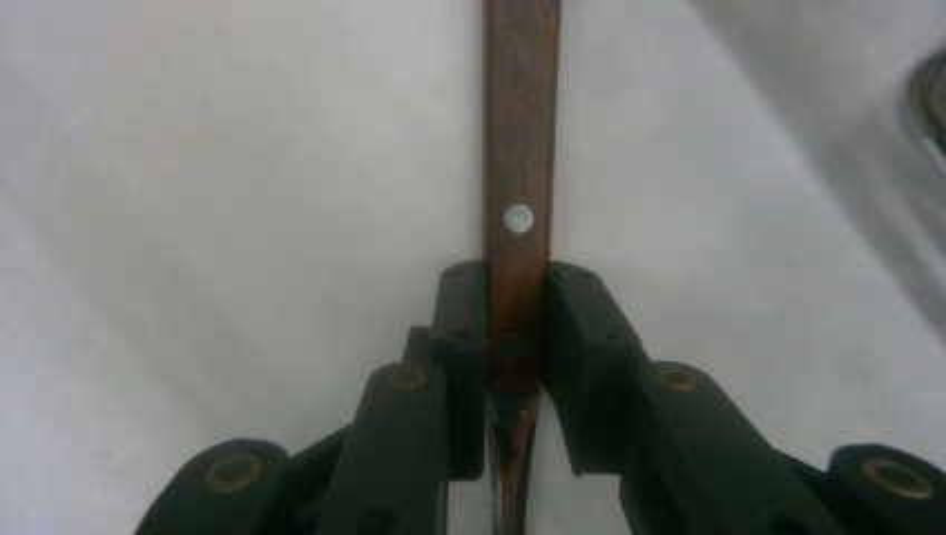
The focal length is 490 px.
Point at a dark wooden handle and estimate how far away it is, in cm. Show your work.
Pixel: (514, 326)
Edge pixels: (484, 196), (551, 197)
Span in the image = sqrt((551 - 484)^2 + (197 - 196)^2) = 67 px
True span ≈ 1.2 cm
Depth = focal length * true span / span in the image = 490 * 1.2 / 67 = 8.8 cm
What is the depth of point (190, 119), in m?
0.109
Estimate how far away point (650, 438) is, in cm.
6.0
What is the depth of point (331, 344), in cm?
11.2
